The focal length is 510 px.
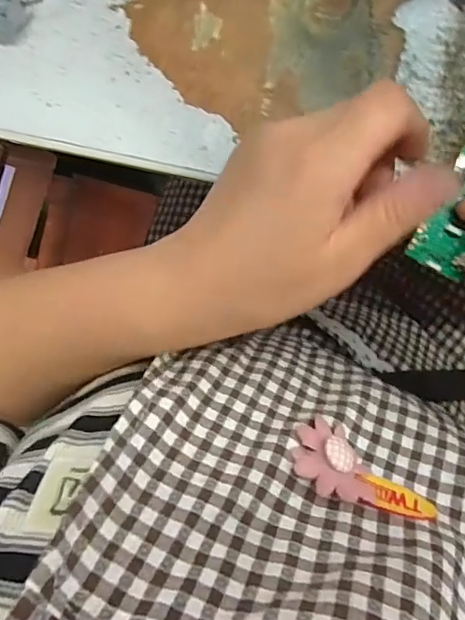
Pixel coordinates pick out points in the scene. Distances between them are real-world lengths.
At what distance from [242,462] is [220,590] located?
44mm

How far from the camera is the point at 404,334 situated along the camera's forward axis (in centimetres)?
41.6

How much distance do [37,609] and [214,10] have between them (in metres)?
0.27

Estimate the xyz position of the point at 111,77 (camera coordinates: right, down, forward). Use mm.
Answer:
(-65, -126, 273)

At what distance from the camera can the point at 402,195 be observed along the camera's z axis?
0.19 m

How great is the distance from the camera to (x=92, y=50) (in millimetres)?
272

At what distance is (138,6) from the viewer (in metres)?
0.27

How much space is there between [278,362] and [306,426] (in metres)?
0.04

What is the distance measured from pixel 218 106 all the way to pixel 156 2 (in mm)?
64

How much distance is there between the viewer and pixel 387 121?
0.18 metres

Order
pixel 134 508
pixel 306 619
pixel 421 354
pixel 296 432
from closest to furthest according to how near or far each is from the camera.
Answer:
pixel 306 619 < pixel 134 508 < pixel 296 432 < pixel 421 354

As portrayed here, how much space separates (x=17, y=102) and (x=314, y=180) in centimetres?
19.1

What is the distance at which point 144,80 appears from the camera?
271 millimetres

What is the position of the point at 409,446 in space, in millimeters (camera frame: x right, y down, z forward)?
(82, 62, 239)

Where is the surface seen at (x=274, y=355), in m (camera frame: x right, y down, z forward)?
(0.022, 0.023, 0.264)

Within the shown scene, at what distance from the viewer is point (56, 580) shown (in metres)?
0.16

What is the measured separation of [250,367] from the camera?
251 mm

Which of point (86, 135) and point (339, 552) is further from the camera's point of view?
point (86, 135)

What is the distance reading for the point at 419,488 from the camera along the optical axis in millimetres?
228

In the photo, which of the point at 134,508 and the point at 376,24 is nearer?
the point at 134,508

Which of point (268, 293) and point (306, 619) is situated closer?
point (306, 619)

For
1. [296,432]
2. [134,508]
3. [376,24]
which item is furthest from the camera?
[376,24]
